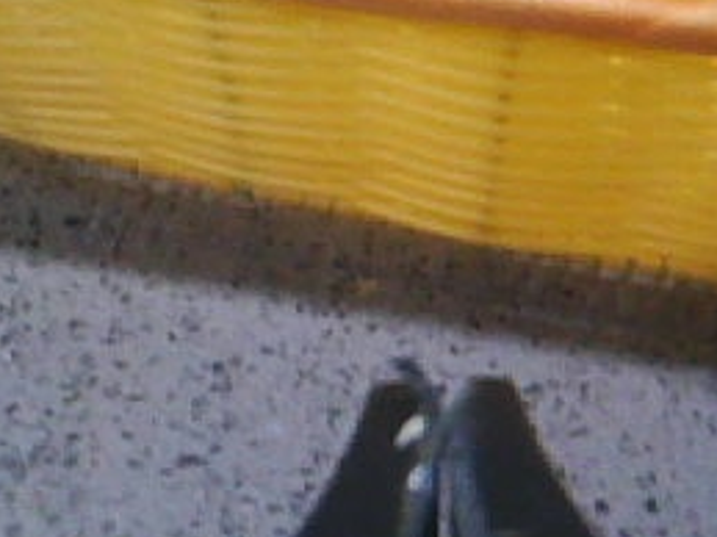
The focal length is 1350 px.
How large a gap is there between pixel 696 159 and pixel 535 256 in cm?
5.2

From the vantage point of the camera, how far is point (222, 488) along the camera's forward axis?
0.661 ft

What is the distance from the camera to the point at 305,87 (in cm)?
20.4

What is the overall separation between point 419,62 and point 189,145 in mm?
55

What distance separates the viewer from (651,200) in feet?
0.697

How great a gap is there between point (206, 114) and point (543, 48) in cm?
6.2

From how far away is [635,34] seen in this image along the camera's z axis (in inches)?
6.87

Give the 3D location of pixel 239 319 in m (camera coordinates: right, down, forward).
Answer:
(-0.020, 0.008, 0.230)

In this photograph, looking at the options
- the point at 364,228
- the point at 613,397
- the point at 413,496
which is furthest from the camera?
the point at 364,228

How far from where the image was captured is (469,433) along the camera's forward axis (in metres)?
0.102

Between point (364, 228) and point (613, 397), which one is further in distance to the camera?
point (364, 228)

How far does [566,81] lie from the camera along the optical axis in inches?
7.43

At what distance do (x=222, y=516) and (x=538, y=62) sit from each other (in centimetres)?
7.8

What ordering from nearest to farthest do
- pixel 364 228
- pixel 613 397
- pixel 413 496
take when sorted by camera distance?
pixel 413 496 → pixel 613 397 → pixel 364 228

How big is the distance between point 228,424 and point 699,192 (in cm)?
8.0

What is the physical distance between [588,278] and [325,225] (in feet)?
0.161

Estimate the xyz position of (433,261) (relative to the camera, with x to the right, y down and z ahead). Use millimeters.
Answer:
(13, -1, 245)

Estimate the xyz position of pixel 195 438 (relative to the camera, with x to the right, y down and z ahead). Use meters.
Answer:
(-0.024, 0.025, 0.209)

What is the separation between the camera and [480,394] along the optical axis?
0.358ft

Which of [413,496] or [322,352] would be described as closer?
[413,496]

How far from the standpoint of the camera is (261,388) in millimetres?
218

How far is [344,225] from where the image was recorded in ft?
0.826
